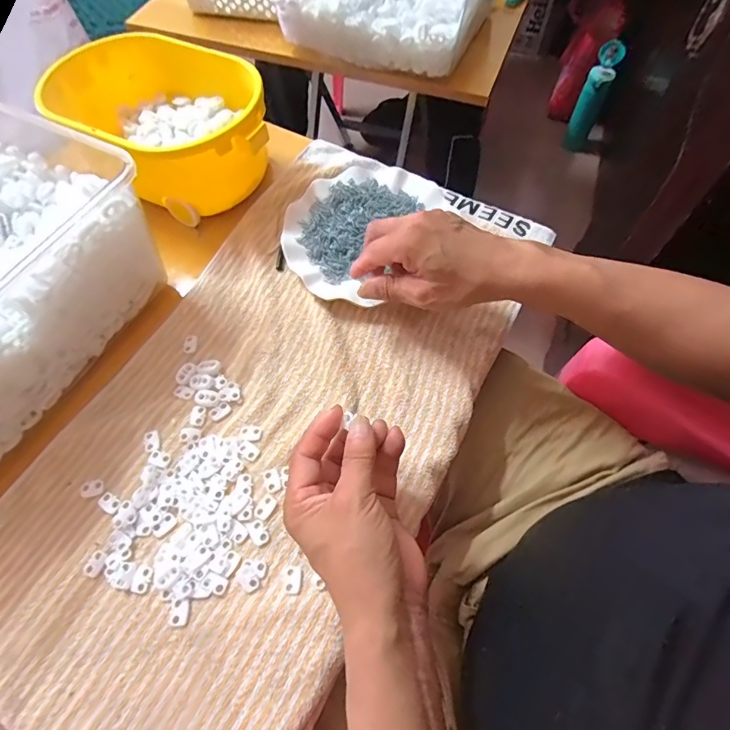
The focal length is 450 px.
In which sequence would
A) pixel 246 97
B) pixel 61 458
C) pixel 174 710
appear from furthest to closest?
pixel 246 97
pixel 61 458
pixel 174 710

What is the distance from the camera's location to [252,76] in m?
0.472

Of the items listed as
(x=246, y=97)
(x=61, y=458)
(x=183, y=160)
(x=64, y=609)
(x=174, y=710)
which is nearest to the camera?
(x=174, y=710)

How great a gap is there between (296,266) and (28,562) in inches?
13.20

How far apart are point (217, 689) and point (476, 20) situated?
3.105ft

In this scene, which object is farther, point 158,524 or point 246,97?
point 246,97

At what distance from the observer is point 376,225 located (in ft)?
1.283

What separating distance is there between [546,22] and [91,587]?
1.875m

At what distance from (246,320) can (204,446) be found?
134 mm

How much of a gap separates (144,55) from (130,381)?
1.253ft

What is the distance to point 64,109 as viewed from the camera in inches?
18.94

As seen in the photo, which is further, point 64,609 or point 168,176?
point 168,176

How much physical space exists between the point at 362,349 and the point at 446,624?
24.8 centimetres

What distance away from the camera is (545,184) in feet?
5.048

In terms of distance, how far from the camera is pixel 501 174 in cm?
156.7

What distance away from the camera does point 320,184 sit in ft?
1.649

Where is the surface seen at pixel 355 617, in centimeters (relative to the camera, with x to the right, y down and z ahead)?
(-0.5, 14.1, 24.9)

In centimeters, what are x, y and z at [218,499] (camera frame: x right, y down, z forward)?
(-11.8, 10.9, 36.1)

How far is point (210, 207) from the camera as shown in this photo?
19.32 inches

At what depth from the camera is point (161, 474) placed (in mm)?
372

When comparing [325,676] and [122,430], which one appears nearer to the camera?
[325,676]

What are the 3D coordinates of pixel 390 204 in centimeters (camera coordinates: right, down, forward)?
(2.9, -17.7, 49.1)

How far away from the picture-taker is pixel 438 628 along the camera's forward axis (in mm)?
370
